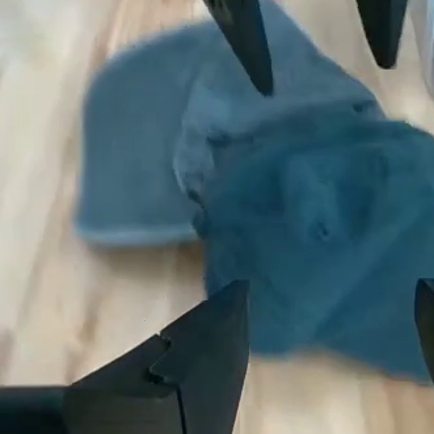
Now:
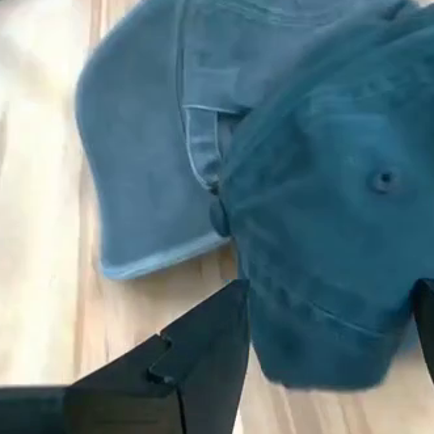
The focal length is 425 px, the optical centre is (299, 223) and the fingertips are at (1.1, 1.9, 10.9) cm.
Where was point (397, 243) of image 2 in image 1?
[320, 270]
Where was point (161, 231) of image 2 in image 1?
[136, 212]
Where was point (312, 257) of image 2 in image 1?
[267, 263]
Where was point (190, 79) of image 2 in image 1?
[194, 101]
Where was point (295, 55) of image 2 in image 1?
[283, 110]
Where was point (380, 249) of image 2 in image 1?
[309, 271]
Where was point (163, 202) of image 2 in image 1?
[143, 189]
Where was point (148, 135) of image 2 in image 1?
[145, 132]
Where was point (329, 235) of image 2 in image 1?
[281, 253]
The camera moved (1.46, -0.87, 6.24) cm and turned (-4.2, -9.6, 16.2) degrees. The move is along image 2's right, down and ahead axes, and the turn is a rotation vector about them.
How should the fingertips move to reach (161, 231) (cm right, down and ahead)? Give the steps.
In image 1: (136, 212)
Lens distortion: small
With the camera's turn undone = (136, 212) rotated by (4.2, 9.6, -16.2) degrees = (211, 216)
Parallax in x = 211 − 161 = 50 px
Pixels from centre = 211 − 299 = -88 px
Depth = (focal length × move right − pixels from centre × move ahead) ÷ parallax = (425 × 1.46 − (-88) × 6.24) ÷ 50 = (620.5 − (-549.12)) ÷ 50 = 1169.62 ÷ 50 = 23.4 cm
Right of the camera = (x − centre x) × depth ÷ focal length = (161 − 299) × 23.4 ÷ 425 = -7.6 cm
Down from the camera = (y − centre y) × depth ÷ focal length = (231 − 223) × 23.4 ÷ 425 = 0.4 cm
From the fingertips = (right, down, depth) − fingertips = (-7.6, 0.4, 23.4) − (1.1, 1.9, 10.9) = (-8.7, -1.5, 12.5) cm
Would the fingertips close on that exact spot? no
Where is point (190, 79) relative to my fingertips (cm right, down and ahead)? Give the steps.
In image 1: (194, 101)
Lens distortion: small
With the camera's turn undone = (194, 101) rotated by (4.2, 9.6, -16.2) degrees = (231, 96)
Parallax in x = 231 − 190 = 41 px
Pixels from centre = 231 − 299 = -68 px
Depth = (focal length × move right − pixels from centre × move ahead) ÷ parallax = (425 × 1.46 − (-68) × 6.24) ÷ 41 = (620.5 − (-424.32)) ÷ 41 = 1044.82 ÷ 41 = 25.5 cm
Right of the camera = (x − centre x) × depth ÷ focal length = (190 − 299) × 25.5 ÷ 425 = -6.5 cm
Down from the camera = (y − centre y) × depth ÷ focal length = (79 − 223) × 25.5 ÷ 425 = -8.6 cm
From the fingertips = (right, down, depth) − fingertips = (-6.5, -8.6, 25.5) − (1.1, 1.9, 10.9) = (-7.6, -10.5, 14.6) cm
Would the fingertips close on that exact spot? no
